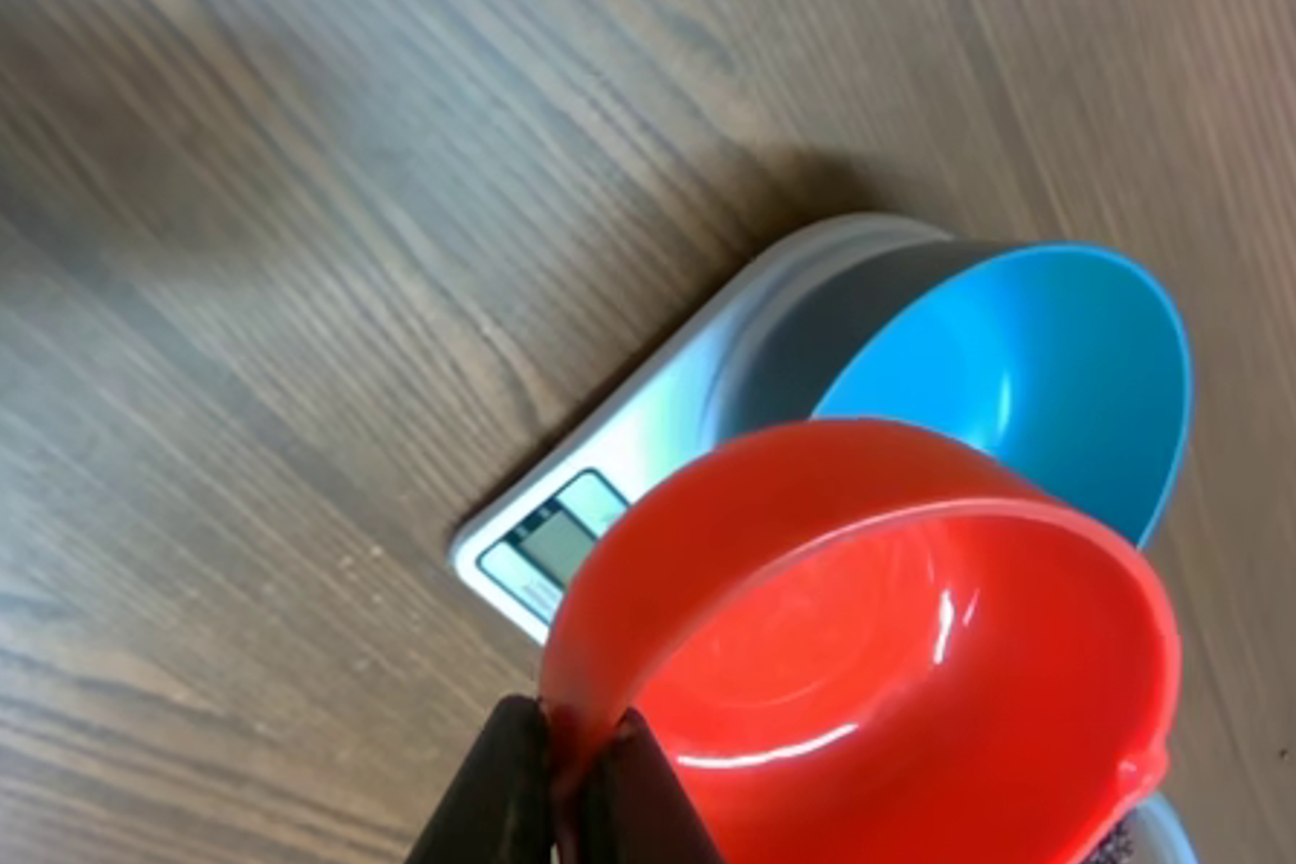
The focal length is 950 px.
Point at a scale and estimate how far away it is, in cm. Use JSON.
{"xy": [674, 413], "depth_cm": 33.1}
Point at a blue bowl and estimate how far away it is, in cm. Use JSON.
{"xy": [1001, 343], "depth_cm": 34.4}
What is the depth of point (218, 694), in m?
0.331
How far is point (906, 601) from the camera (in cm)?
12.3
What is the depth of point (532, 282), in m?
0.318
